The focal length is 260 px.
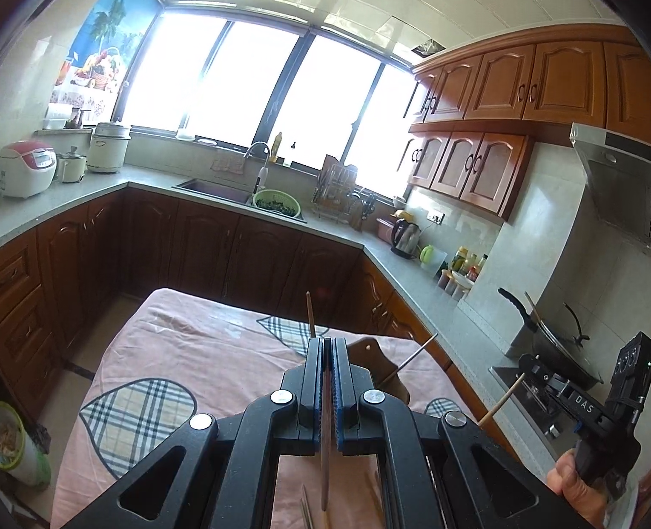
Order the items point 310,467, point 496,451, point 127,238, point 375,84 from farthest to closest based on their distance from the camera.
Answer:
point 375,84, point 127,238, point 310,467, point 496,451

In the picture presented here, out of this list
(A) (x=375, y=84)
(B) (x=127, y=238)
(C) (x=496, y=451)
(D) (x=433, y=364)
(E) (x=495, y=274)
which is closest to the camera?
(C) (x=496, y=451)

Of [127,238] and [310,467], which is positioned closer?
[310,467]

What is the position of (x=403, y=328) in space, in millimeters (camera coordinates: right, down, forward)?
(311, 253, 991)

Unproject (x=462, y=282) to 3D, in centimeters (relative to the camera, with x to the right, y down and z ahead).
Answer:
(67.0, 8.0, 116.0)

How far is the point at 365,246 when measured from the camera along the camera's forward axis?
1.50 meters

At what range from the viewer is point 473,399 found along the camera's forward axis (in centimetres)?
56.8

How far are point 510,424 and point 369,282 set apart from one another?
39.05 inches

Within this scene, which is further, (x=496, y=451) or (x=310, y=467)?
(x=310, y=467)

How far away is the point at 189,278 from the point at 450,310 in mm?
1392

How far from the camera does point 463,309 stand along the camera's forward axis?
1081 millimetres

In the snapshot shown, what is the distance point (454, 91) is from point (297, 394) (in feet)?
5.76

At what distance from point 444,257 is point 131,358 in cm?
150.2

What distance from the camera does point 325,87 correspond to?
5.774 ft

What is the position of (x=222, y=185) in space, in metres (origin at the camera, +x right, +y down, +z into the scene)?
(-0.727, -0.560, 1.691)

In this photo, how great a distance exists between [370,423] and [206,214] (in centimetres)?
140.8

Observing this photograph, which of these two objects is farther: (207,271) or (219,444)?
(207,271)

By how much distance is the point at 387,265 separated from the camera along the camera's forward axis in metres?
1.29

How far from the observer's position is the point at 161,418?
276mm

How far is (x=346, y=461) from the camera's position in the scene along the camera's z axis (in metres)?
0.33

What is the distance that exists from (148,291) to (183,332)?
4.018 feet

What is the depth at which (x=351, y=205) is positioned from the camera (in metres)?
1.83

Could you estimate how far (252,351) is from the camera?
19.48 inches
